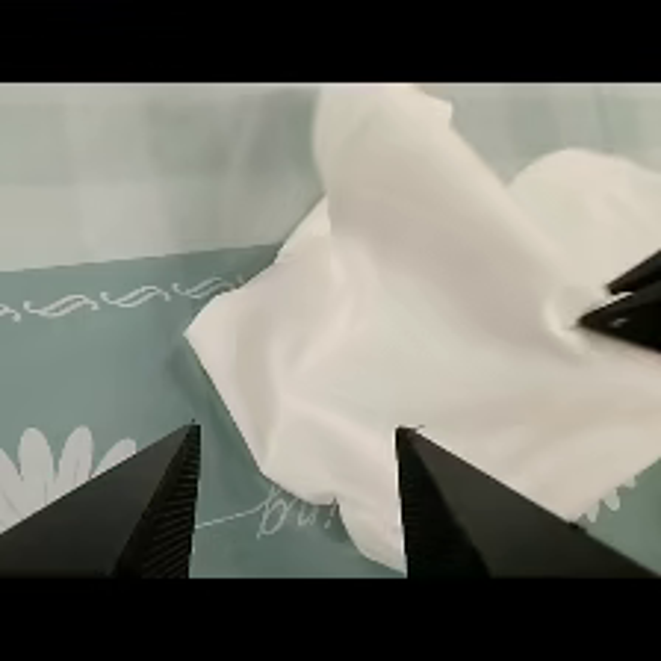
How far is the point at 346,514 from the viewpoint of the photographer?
370mm

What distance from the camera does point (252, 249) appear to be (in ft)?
1.215

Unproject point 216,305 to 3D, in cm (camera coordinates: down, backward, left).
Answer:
(-1.8, -35.8, 4.6)

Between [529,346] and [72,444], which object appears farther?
[529,346]

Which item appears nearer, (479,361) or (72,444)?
(72,444)

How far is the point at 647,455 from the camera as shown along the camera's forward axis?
0.458m

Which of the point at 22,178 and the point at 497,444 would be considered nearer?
the point at 22,178

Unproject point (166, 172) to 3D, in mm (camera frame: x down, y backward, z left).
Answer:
(-85, -357, 71)

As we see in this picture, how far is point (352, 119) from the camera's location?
0.403m

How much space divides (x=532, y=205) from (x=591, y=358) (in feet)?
0.340

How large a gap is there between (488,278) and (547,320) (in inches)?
1.81

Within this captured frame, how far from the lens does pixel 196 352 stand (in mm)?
351

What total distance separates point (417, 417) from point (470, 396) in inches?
1.47

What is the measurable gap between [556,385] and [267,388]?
18.6 centimetres

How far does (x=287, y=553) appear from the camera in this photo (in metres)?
0.356

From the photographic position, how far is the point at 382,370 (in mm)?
392

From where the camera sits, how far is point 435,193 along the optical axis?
410 millimetres

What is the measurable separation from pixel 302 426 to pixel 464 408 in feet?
0.332

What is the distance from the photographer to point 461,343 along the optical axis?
0.415m

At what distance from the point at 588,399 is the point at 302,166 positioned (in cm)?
22.8

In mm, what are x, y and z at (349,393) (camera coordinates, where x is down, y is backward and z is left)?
(28, -382, -22)
